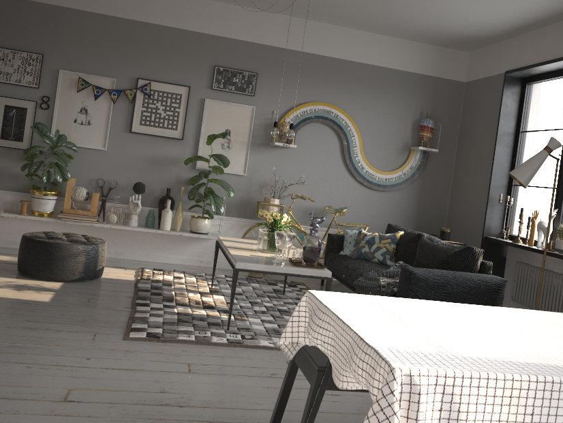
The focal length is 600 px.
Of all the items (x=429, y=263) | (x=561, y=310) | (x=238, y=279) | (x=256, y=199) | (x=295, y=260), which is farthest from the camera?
(x=256, y=199)

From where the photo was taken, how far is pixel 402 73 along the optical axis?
7246 millimetres

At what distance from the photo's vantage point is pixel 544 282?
19.1 ft

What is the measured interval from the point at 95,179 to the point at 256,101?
6.54ft

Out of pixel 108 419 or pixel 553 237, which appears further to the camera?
pixel 553 237

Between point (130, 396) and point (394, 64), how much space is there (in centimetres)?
541

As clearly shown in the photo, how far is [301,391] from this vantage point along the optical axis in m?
3.38

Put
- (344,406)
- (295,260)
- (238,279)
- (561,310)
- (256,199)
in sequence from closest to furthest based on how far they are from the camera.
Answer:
(344,406) < (295,260) < (561,310) < (238,279) < (256,199)

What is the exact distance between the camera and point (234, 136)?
6.90 metres

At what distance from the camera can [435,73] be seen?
289 inches

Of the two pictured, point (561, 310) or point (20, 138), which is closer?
point (561, 310)

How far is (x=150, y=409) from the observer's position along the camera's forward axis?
2899 mm

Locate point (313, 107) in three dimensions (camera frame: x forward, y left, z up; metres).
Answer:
(7.03, -0.37, 1.22)

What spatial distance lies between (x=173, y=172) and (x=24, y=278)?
2.11 m

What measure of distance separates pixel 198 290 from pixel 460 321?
3908 mm

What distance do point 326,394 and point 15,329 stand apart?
1.96 metres

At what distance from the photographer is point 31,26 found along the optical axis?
6.41 meters

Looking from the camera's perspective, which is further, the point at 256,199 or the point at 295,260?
the point at 256,199

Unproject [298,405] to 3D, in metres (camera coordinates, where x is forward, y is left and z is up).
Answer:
(3.16, -0.09, -1.00)

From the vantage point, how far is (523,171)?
4262mm

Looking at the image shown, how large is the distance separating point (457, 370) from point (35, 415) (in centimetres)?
202

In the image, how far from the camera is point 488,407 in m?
1.39

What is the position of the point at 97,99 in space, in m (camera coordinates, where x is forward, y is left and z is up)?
(6.58, 1.99, 1.21)
